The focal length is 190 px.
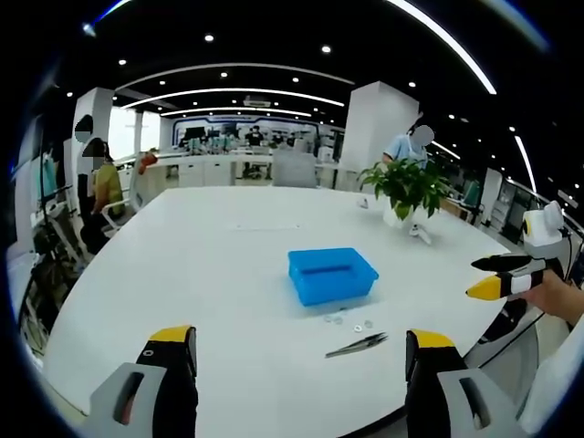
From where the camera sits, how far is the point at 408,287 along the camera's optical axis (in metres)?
0.425

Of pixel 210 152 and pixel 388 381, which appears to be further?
pixel 210 152

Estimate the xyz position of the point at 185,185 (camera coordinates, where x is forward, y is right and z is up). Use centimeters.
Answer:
(227.0, -164.0, 71.5)

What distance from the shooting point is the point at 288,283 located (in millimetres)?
401

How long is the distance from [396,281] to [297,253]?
270mm

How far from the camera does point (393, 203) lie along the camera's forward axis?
0.715m

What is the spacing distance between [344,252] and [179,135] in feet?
22.358

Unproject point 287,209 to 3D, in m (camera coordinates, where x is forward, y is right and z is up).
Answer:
(0.804, -0.062, 0.115)

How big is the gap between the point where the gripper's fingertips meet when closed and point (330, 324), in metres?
0.227

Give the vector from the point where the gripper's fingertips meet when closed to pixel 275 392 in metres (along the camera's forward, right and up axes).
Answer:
(0.076, -0.040, -0.148)

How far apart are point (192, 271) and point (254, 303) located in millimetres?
172

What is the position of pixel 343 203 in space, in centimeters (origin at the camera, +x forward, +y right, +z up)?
(99.4, 21.6, 17.3)

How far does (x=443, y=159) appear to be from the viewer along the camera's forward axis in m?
4.482

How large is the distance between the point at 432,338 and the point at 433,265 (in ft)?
1.937

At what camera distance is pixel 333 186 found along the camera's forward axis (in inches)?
152.45

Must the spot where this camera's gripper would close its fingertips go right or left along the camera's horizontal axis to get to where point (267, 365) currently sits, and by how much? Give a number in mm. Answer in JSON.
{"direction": "left", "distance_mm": 54}

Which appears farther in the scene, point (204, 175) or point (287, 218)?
point (204, 175)

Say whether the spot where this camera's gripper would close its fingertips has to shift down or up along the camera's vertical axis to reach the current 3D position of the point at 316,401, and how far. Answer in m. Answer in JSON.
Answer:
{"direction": "down", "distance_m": 0.160}

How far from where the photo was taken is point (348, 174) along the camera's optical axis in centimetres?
331.1

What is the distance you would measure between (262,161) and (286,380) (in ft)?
9.575

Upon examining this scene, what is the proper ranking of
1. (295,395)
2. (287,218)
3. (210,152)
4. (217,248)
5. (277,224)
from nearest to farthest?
(295,395) → (217,248) → (277,224) → (287,218) → (210,152)

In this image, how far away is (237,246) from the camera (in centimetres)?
50.0

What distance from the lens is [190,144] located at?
13.874 feet

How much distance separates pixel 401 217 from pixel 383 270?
32.7cm

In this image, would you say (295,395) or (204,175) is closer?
(295,395)

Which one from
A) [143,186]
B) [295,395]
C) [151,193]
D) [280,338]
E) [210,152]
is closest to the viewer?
[295,395]

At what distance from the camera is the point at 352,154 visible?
318.9cm
